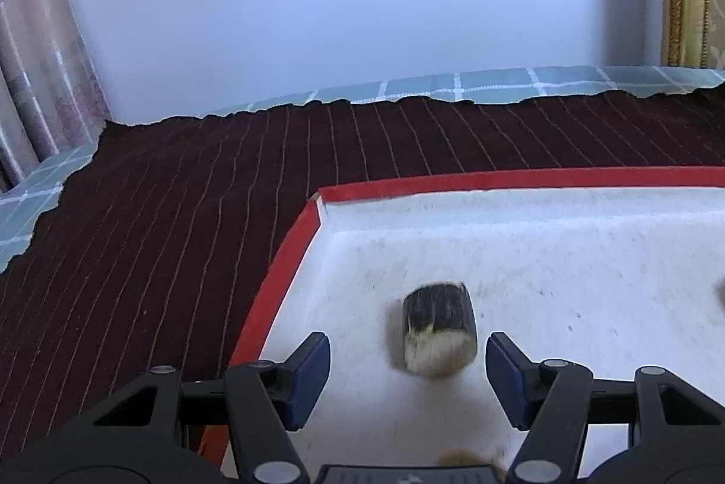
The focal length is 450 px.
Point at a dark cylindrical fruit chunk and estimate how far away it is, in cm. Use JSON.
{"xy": [441, 342], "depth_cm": 18.4}
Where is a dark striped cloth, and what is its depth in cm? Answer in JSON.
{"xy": [147, 265], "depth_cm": 29.7}
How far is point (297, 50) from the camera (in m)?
0.776
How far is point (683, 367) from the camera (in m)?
0.175
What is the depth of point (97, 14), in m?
0.748
